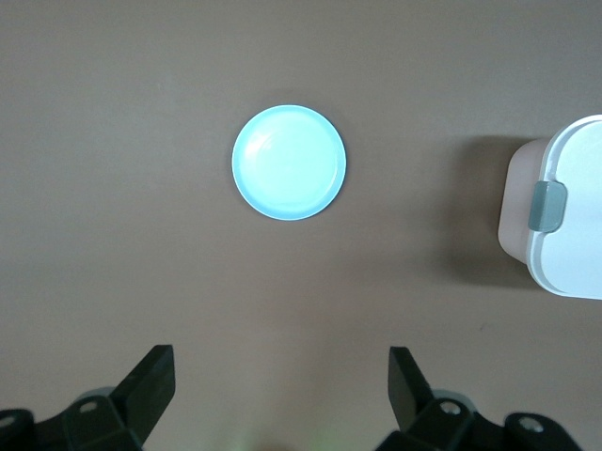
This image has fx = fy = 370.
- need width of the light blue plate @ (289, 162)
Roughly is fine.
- Maybe 19 cm.
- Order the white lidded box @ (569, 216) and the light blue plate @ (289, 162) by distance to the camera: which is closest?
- The white lidded box is nearer the lens.
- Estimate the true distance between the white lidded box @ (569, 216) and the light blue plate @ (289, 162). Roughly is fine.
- roughly 40 cm
